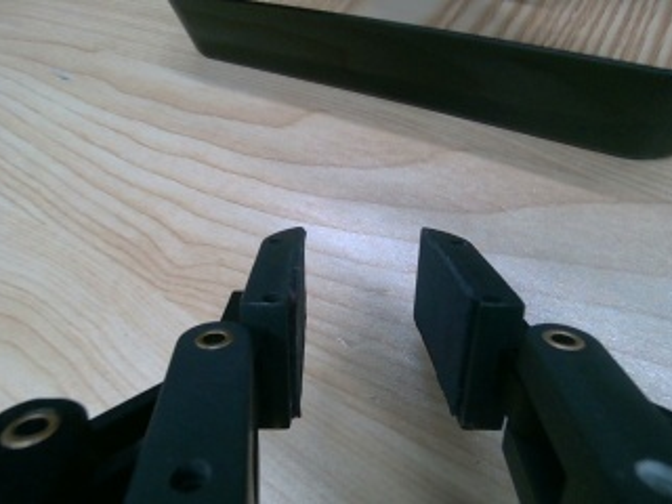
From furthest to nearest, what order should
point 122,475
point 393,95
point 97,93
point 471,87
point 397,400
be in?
point 97,93 > point 393,95 > point 471,87 > point 397,400 > point 122,475

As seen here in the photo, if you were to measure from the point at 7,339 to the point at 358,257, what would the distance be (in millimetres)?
118

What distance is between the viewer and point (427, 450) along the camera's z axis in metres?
0.104

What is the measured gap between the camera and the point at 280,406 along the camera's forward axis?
0.078 m

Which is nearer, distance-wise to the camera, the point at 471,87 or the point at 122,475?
the point at 122,475

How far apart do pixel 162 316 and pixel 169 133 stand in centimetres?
7.9

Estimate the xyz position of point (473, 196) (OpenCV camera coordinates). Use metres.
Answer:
(0.040, -0.016, 0.134)

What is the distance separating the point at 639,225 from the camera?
0.391ft

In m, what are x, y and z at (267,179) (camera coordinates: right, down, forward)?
(-0.023, -0.025, 0.154)

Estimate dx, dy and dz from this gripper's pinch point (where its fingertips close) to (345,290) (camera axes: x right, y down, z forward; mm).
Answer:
(-3, 2, 15)

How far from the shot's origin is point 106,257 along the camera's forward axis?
153 millimetres

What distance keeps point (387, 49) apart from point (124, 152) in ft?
0.356

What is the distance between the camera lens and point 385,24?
0.435 feet

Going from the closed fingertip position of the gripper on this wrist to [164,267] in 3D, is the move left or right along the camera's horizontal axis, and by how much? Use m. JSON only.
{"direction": "left", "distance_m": 0.061}

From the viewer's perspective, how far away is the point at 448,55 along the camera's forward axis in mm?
130

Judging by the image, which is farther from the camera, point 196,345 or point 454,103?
point 454,103

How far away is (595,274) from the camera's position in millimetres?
116

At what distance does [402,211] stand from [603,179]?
0.056 m

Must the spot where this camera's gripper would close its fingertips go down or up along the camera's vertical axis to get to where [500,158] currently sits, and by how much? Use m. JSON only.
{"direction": "up", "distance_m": 0.037}

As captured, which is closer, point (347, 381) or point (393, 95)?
point (347, 381)

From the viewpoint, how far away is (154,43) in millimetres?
213

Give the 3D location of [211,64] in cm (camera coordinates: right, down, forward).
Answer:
(-5.4, -8.1, 19.4)

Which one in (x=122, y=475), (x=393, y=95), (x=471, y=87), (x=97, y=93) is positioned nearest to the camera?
(x=122, y=475)

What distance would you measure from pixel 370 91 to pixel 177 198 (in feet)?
0.255

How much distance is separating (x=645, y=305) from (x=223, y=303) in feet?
0.360

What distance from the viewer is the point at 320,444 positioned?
0.358 ft

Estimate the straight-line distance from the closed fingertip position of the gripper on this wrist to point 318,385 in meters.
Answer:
0.028
